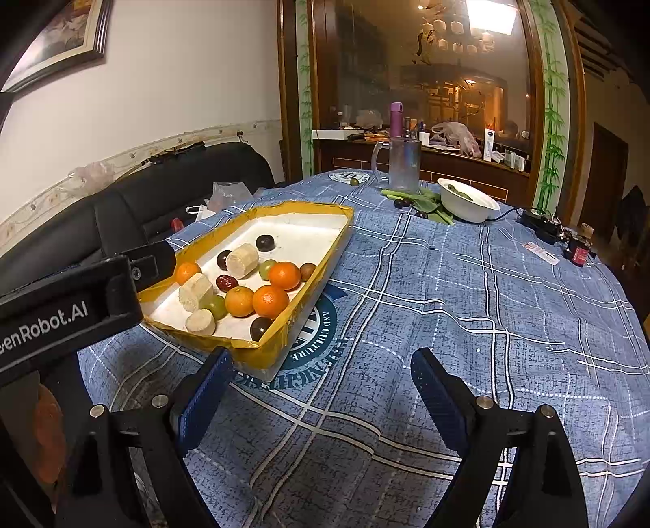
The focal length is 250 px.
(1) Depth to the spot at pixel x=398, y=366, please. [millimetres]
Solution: It's 190 millimetres away.
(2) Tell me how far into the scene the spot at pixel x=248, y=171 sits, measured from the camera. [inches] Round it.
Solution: Depth: 51 inches.
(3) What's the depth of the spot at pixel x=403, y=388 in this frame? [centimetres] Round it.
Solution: Roughly 18 centimetres.
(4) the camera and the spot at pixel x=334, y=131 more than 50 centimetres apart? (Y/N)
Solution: Y
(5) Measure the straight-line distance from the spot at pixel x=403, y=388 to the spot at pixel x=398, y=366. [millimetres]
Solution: Just about 19 millimetres.
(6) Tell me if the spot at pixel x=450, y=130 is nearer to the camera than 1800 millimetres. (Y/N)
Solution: Y
